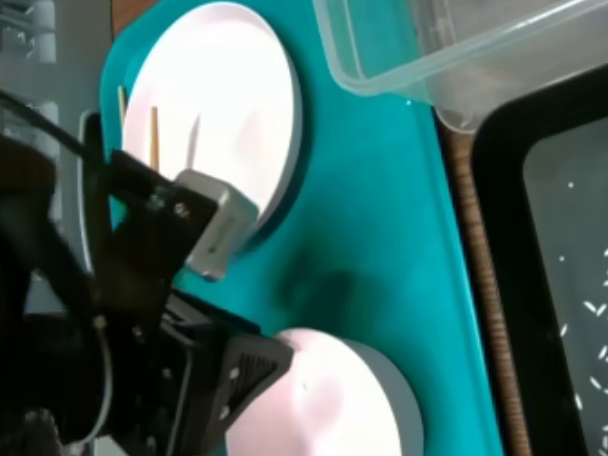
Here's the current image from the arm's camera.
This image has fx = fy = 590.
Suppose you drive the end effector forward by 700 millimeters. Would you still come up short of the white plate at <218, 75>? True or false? false
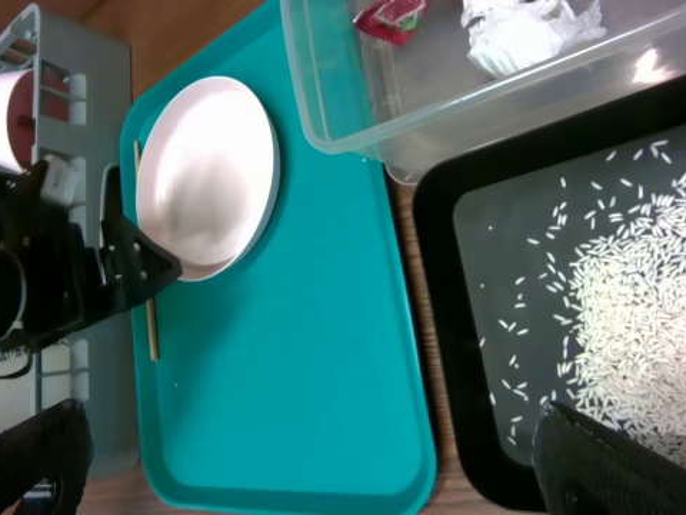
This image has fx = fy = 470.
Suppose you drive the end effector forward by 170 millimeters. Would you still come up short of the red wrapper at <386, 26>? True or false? true
